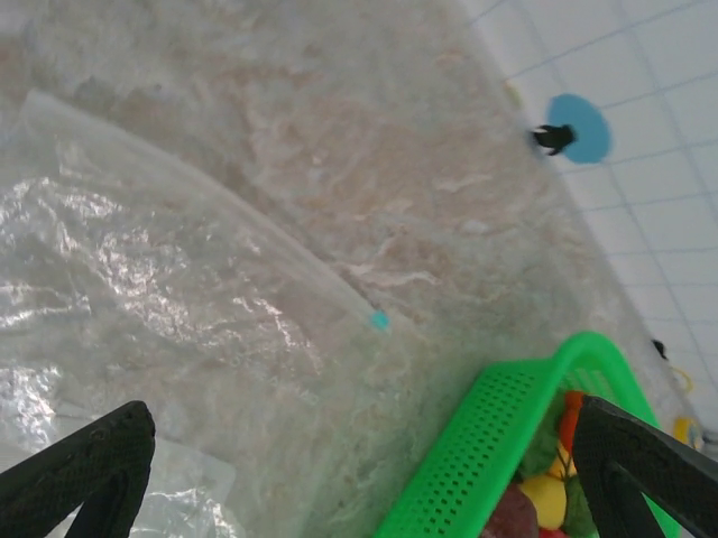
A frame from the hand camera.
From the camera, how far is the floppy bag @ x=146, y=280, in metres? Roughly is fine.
Maybe 0.25 m.
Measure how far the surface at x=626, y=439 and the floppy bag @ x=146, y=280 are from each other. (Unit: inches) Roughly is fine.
Around 10 in.
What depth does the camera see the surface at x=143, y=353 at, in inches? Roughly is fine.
10 in from the camera.
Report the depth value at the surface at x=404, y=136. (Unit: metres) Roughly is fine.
The depth is 0.36 m.
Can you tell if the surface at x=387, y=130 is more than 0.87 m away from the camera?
No.
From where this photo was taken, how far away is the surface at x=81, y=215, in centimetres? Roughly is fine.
Estimated at 24 cm.
